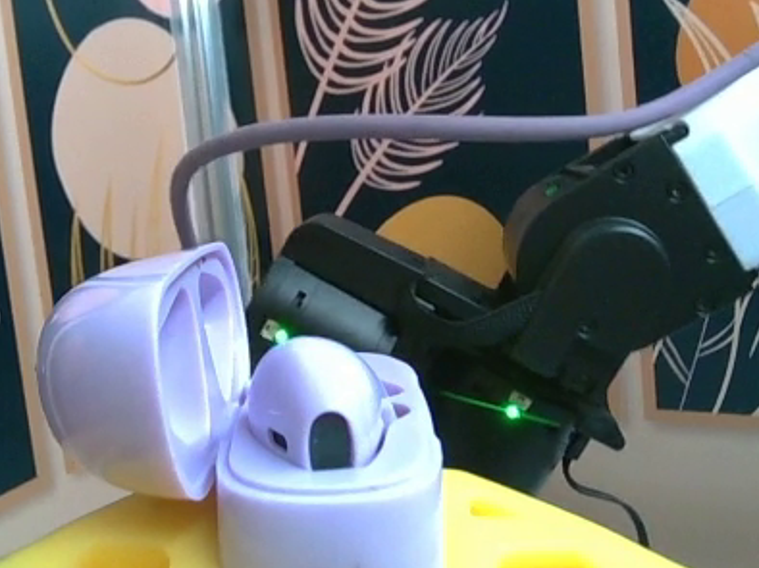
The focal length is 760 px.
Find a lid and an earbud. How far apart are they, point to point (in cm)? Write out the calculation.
Lid: pixel (145, 351), depth ≈ 6.8 cm
Earbud: pixel (320, 409), depth ≈ 6.5 cm
Offset across the image ≈ 1.6 cm
Depth offset = 6.8 - 6.5 = 0.3 cm
Straight-line distance = √(offset across the image² + depth offset²) = √(1.6² + 0.3²) = 1.6 cm
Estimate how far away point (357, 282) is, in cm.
26.5
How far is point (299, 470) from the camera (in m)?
0.065
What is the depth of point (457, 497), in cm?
8.0
